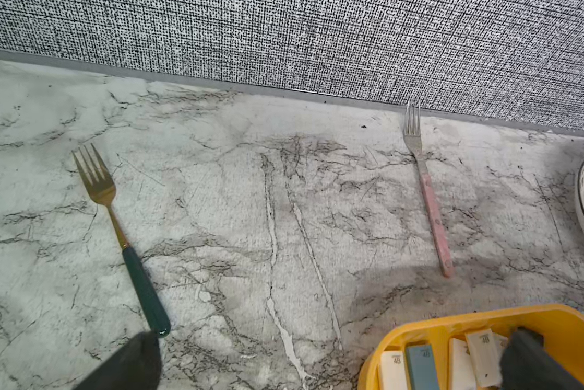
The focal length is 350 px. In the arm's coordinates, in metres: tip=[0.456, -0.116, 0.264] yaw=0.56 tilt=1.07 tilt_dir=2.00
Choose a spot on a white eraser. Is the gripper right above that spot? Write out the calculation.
White eraser: pixel (456, 343)
Where the gripper would land: (253, 381)
Offset right in the image ≈ 0.185 m
Offset up in the image ≈ 0.029 m
Image right, in the arm's axes = (cos(yaw), sin(yaw)) = (cos(0.56), sin(0.56)) = (0.847, 0.531)
Image up, in the arm's axes = (-sin(yaw), cos(yaw)) = (-0.531, 0.847)
Move = offset right * image right + offset up * image up = 0.185 * (0.847, 0.531) + 0.029 * (-0.531, 0.847) = (0.141, 0.123) m
Target = tip + move = (0.456, -0.116) + (0.141, 0.123) = (0.597, 0.007) m
Distance to move = sqrt(0.141^2 + 0.123^2) = 0.187 m
Lined up (within 0.02 m)? 0.187 >= 0.02, so no
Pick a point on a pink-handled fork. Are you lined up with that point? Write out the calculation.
Pink-handled fork: pixel (411, 125)
Where the gripper would land: (253, 381)
Offset right in the image ≈ 0.181 m
Offset up in the image ≈ 0.276 m
Image right, in the arm's axes = (cos(yaw), sin(yaw)) = (cos(0.56), sin(0.56)) = (0.847, 0.531)
Image up, in the arm's axes = (-sin(yaw), cos(yaw)) = (-0.531, 0.847)
Move = offset right * image right + offset up * image up = 0.181 * (0.847, 0.531) + 0.276 * (-0.531, 0.847) = (0.007, 0.330) m
Target = tip + move = (0.456, -0.116) + (0.007, 0.330) = (0.463, 0.214) m
Distance to move = sqrt(0.007^2 + 0.330^2) = 0.330 m
Lined up (within 0.02 m)? 0.330 >= 0.02, so no
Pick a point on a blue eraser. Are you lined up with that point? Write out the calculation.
Blue eraser: pixel (421, 364)
Where the gripper would land: (253, 381)
Offset right in the image ≈ 0.146 m
Offset up in the image ≈ 0.012 m
Image right, in the arm's axes = (cos(yaw), sin(yaw)) = (cos(0.56), sin(0.56)) = (0.847, 0.531)
Image up, in the arm's axes = (-sin(yaw), cos(yaw)) = (-0.531, 0.847)
Move = offset right * image right + offset up * image up = 0.146 * (0.847, 0.531) + 0.012 * (-0.531, 0.847) = (0.117, 0.088) m
Target = tip + move = (0.456, -0.116) + (0.117, 0.088) = (0.573, -0.028) m
Distance to move = sqrt(0.117^2 + 0.088^2) = 0.146 m
Lined up (within 0.02 m)? 0.146 >= 0.02, so no
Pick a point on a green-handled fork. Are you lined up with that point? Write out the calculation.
Green-handled fork: pixel (94, 173)
Where the gripper would land: (253, 381)
Offset right in the image ≈ -0.176 m
Offset up in the image ≈ 0.164 m
Image right, in the arm's axes = (cos(yaw), sin(yaw)) = (cos(0.56), sin(0.56)) = (0.847, 0.531)
Image up, in the arm's axes = (-sin(yaw), cos(yaw)) = (-0.531, 0.847)
Move = offset right * image right + offset up * image up = -0.176 * (0.847, 0.531) + 0.164 * (-0.531, 0.847) = (-0.236, 0.045) m
Target = tip + move = (0.456, -0.116) + (-0.236, 0.045) = (0.220, -0.071) m
Distance to move = sqrt((-0.236)^2 + 0.045^2) = 0.240 m
Lined up (within 0.02 m)? 0.240 >= 0.02, so no
